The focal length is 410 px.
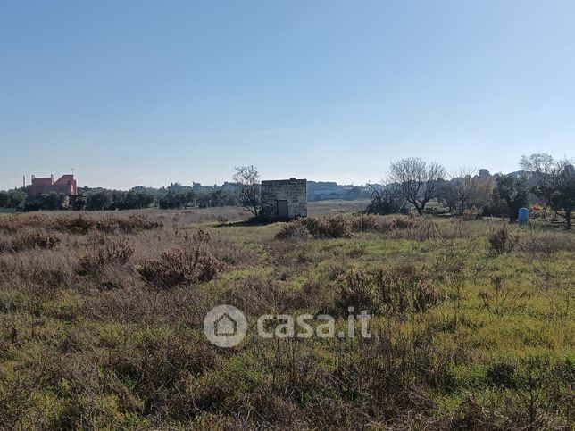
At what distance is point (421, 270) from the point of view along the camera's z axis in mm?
8562

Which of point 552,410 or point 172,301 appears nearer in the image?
point 552,410

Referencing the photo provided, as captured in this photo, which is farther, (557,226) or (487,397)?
(557,226)

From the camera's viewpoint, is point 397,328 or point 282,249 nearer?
point 397,328

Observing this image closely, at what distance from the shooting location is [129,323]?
5.25 metres

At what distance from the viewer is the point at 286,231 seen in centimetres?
1720

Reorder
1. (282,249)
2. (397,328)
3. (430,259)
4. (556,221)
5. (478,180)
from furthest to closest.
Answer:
1. (478,180)
2. (556,221)
3. (282,249)
4. (430,259)
5. (397,328)

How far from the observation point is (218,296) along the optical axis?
6.33m

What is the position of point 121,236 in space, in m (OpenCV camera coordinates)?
(-5.42, 0.70, 13.27)

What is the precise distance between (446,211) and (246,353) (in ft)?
137

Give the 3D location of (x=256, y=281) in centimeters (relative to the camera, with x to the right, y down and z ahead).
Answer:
(-55, 118, 727)

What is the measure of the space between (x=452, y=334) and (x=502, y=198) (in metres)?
33.3

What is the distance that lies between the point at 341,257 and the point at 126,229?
11.3 metres

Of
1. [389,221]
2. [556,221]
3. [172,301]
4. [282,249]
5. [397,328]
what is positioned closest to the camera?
[397,328]

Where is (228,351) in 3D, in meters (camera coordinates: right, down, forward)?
(-0.64, 1.46, 4.37)

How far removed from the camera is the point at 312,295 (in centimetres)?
632

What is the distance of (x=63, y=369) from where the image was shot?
3.84 m

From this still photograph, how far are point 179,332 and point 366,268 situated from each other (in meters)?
4.98

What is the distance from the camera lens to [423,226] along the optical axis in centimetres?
1789

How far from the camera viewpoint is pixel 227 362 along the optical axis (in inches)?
160

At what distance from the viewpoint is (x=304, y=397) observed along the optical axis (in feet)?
11.3

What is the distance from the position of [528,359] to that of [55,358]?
477 centimetres

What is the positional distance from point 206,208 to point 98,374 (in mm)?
56928
